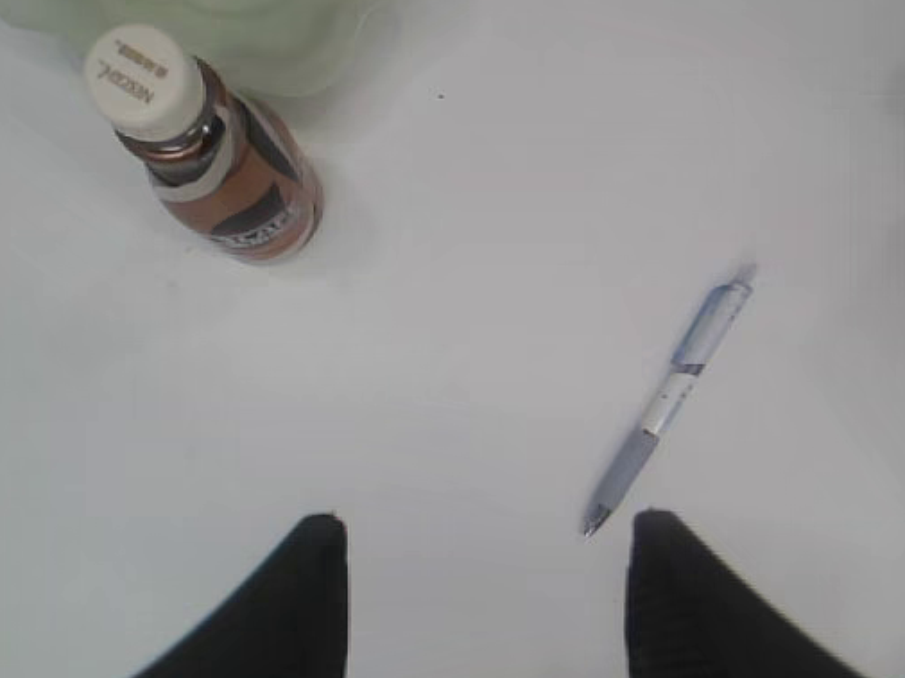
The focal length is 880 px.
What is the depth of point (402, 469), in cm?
41.5
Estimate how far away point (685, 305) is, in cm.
42.0
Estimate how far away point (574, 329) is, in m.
0.42
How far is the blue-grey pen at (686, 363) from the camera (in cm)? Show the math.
Actual span ≈ 14.4 cm
Opposite edges: (584, 531), (744, 271)
Apparent span = √((744 − 584)² + (531 − 271)²) = 305 px
Depth = focal length × actual span / apparent span = 880 × 14.4 / 305 = 41.5 cm
